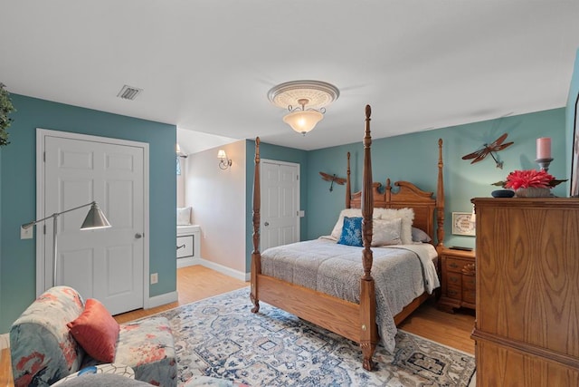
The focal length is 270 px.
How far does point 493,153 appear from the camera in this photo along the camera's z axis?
3303 mm

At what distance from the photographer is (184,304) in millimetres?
3461

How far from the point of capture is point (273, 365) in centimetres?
219

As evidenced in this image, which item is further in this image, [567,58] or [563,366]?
[567,58]

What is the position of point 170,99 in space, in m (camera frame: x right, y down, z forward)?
(-1.17, -0.92, 2.65)

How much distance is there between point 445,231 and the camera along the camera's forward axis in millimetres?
3676

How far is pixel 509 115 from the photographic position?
3156mm

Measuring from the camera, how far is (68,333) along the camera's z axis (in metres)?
1.45

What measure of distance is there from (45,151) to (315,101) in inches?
106

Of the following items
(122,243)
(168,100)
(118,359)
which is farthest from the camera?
(122,243)

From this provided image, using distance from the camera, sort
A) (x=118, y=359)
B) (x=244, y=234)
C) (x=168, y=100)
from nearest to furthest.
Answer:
(x=118, y=359)
(x=168, y=100)
(x=244, y=234)

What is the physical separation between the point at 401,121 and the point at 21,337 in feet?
12.4

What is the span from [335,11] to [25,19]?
5.52ft

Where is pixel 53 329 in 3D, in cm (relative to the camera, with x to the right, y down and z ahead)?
(-117, 67, 134)

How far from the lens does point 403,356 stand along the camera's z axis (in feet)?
7.57

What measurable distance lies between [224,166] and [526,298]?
4.42 m

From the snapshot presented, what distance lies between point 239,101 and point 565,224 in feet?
8.21

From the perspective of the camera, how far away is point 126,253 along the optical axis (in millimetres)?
3189

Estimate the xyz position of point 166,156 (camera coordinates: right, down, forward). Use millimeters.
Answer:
(-1610, -484, 3521)

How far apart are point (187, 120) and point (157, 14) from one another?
200 cm

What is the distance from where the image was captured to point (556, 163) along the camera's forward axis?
2.89 meters

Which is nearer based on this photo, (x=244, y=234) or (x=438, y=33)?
(x=438, y=33)

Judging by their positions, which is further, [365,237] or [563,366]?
[365,237]
